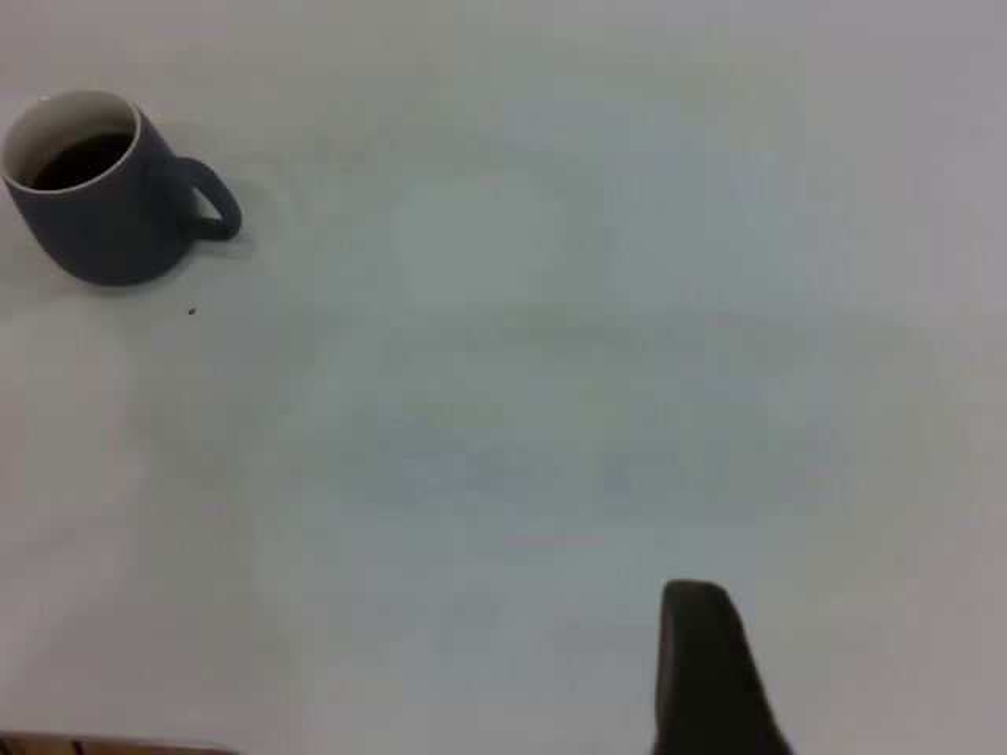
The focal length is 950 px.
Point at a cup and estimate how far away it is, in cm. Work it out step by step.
Location: (99, 195)
Opposite edges: (43, 249), (166, 143)
Apparent span = sqrt((166 - 43)^2 + (249 - 143)^2) = 162 px
Actual span ≈ 9.4 cm
Distance = focal length * actual span / apparent span = 950 * 9.4 / 162 = 55.1 cm
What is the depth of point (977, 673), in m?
0.460
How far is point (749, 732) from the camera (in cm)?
8.9
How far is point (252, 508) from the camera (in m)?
0.516
